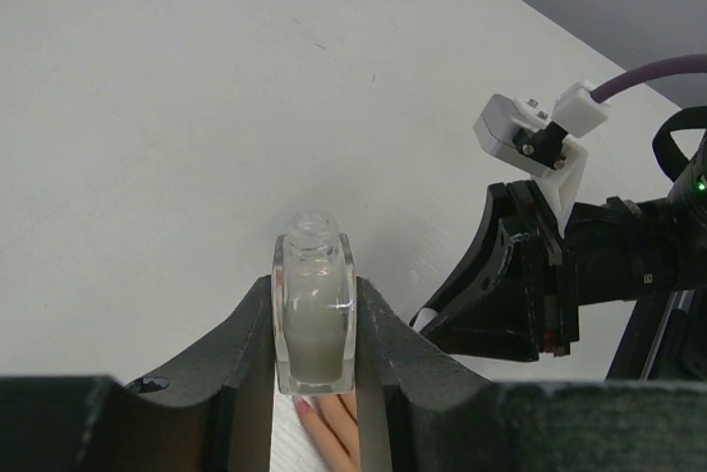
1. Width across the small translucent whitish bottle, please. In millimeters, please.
I'd say 20 mm.
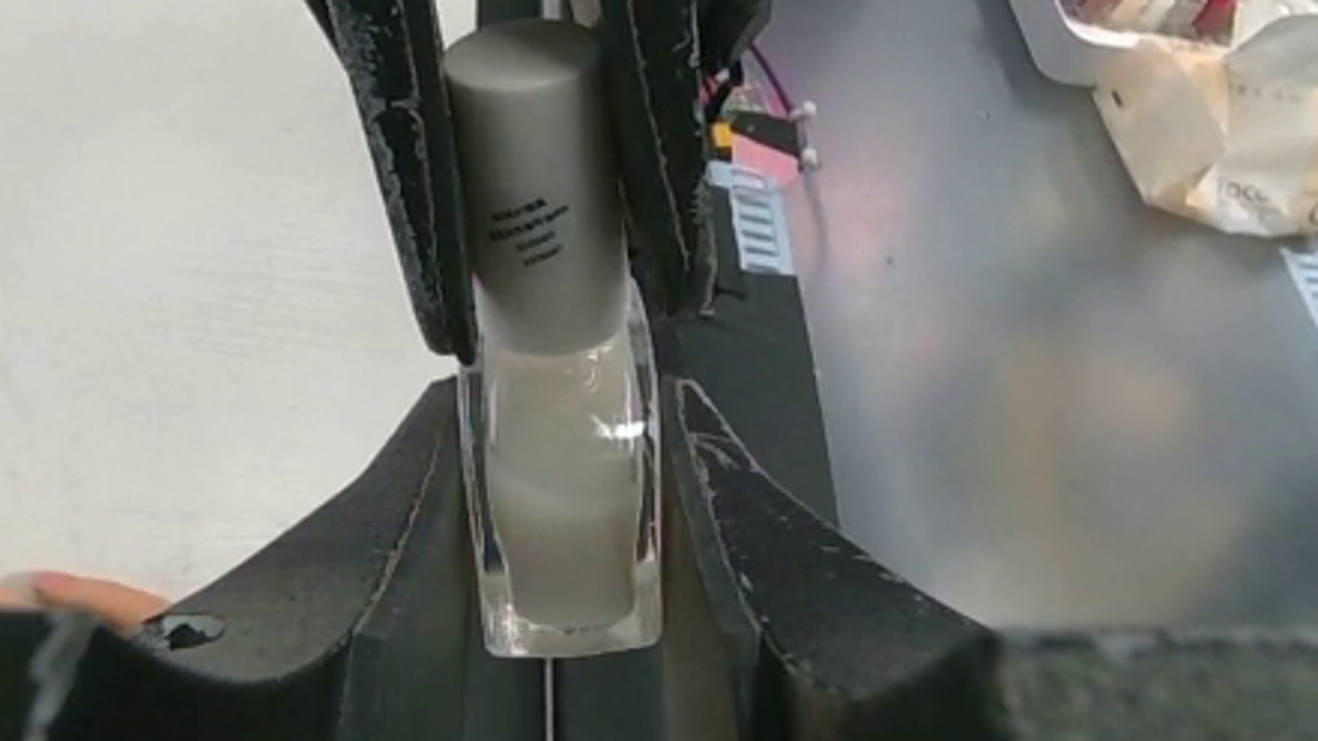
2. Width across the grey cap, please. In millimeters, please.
I'd say 14 mm.
